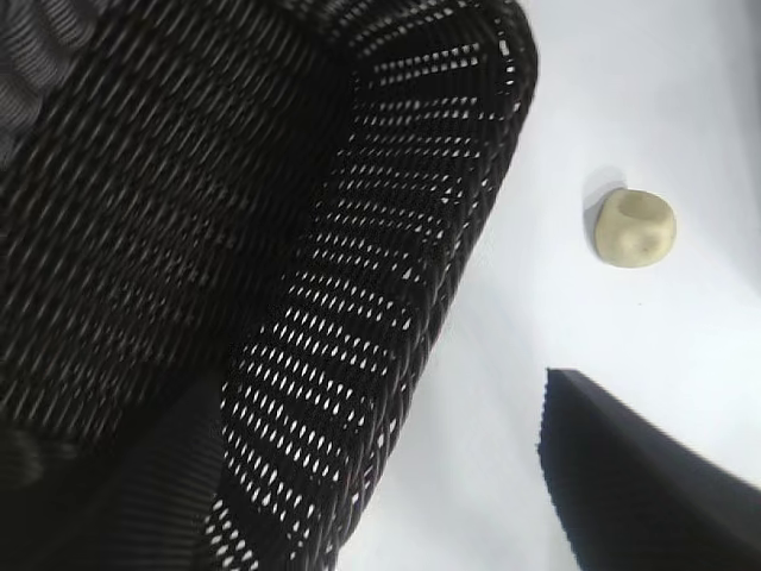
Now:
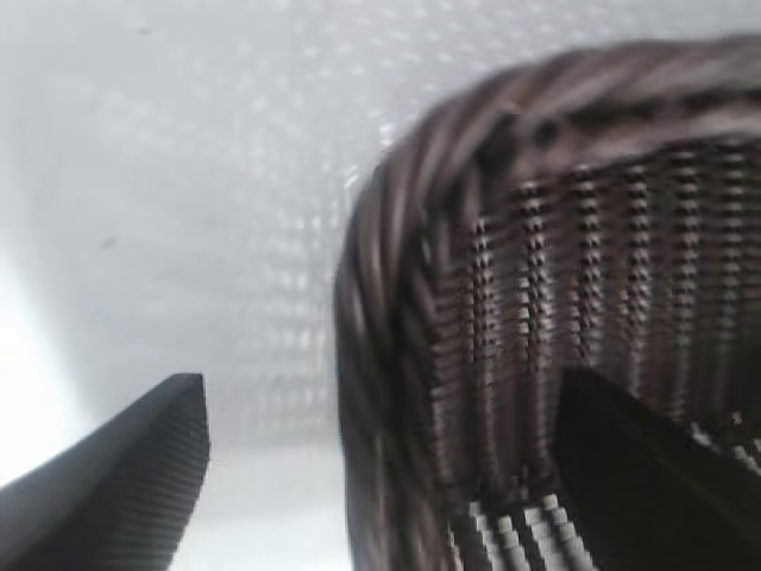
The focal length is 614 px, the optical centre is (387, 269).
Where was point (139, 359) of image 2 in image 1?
out of view
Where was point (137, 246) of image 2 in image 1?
out of view
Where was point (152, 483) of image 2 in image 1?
on the gripper
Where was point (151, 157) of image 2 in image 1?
out of view
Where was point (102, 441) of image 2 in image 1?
on the gripper
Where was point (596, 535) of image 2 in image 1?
on the gripper
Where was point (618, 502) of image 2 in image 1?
on the gripper
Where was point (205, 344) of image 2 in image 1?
out of view
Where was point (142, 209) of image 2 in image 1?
out of view
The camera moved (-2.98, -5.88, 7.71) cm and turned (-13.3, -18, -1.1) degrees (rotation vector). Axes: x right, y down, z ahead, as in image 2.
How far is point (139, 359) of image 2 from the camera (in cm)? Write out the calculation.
Match in image 1: out of view, so can't triangulate
Depth ≈ 17.6 cm
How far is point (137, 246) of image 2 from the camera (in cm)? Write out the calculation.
Match in image 1: out of view, so can't triangulate
Depth ≈ 16.5 cm
